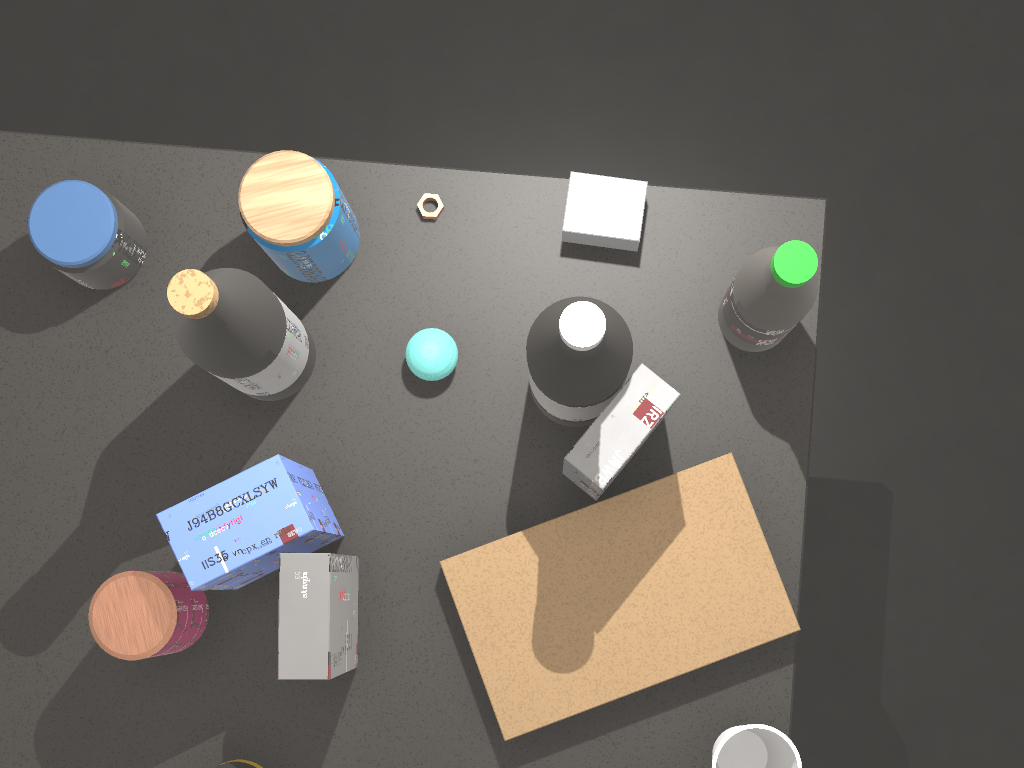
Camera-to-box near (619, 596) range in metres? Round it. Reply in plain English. Relative to the camera, the box near (619, 596) sits at a depth of 1.3 meters.
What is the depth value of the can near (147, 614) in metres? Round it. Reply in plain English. In camera coordinates, the can near (147, 614) has a depth of 1.2 meters.
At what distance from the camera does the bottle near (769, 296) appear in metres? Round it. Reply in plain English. The bottle near (769, 296) has a depth from the camera of 1.2 meters.
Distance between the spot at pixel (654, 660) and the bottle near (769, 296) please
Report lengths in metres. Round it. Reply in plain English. The spot at pixel (654, 660) and the bottle near (769, 296) sit about 0.3 meters from each other.
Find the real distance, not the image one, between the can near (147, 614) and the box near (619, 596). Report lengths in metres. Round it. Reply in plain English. In the real scene, the can near (147, 614) and the box near (619, 596) are separated by 0.4 meters, point to point.
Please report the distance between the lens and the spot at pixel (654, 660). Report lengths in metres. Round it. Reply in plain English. The distance from the camera to the spot at pixel (654, 660) is 1.3 meters.
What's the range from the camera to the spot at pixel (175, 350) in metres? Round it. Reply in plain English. From where the picture was taken, the spot at pixel (175, 350) is about 1.4 meters away.
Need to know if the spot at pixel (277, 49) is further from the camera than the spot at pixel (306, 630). Yes
